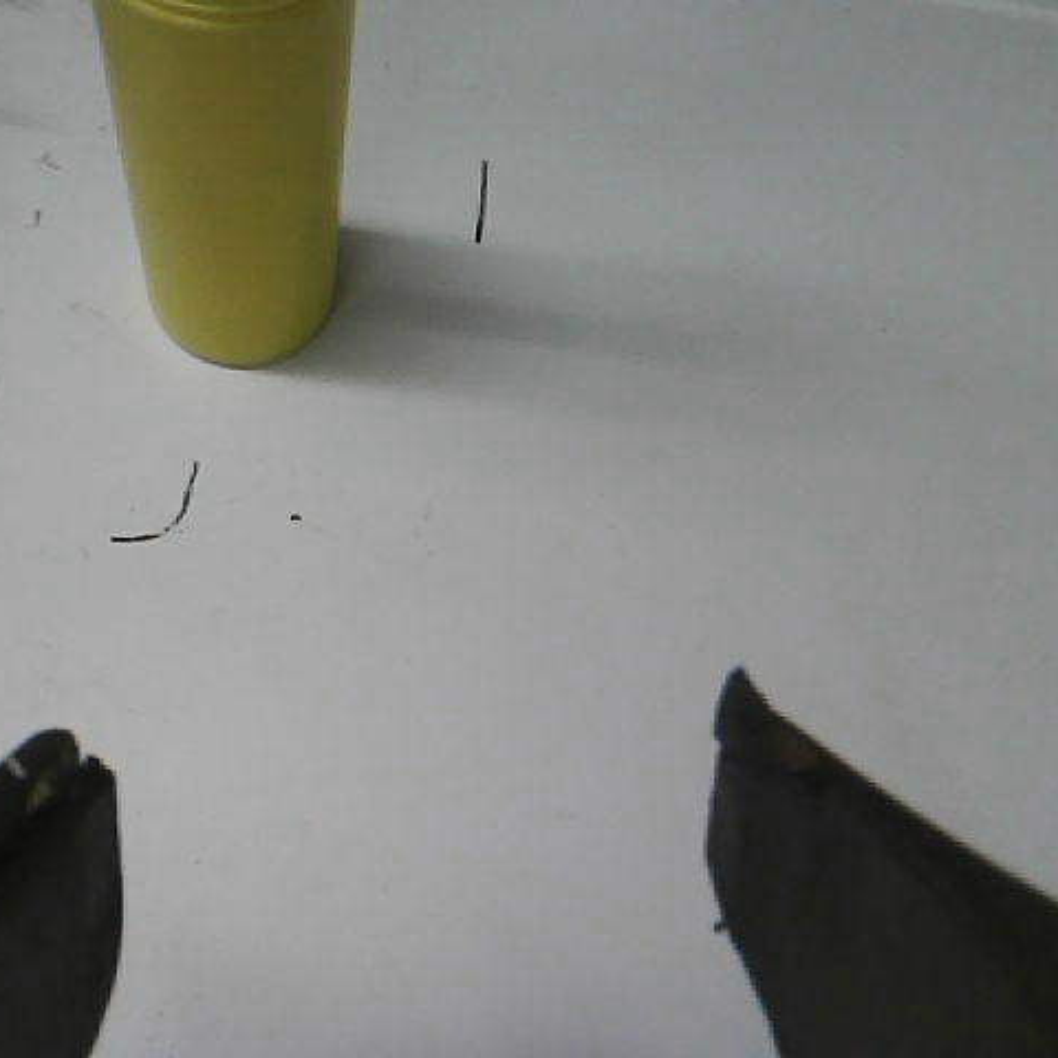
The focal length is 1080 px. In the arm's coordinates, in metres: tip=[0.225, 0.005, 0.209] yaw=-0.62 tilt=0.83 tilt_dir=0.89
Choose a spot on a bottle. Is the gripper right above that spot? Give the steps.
Bottle: pixel (228, 89)
Where the gripper would land: (362, 956)
Gap right in the picture ≈ -0.036 m
Gap up in the picture ≈ 0.177 m
Picture right, in the arm's axes = (cos(yaw), sin(yaw)) = (cos(-0.62), sin(-0.62)) = (0.814, -0.581)
Picture up, in the arm's axes = (-sin(yaw), cos(yaw)) = (0.581, 0.814)
Move = gap right · picture right + gap up · picture up = -0.036 · (0.814, -0.581) + 0.177 · (0.581, 0.814) = (0.074, 0.165) m
Goal = tip + move = (0.225, 0.005) + (0.074, 0.165) = (0.299, 0.170) m
Distance to move = √(0.074² + 0.165²) = 0.181 m
Lined up (within 0.02 m)? 0.181 ≥ 0.02, so no
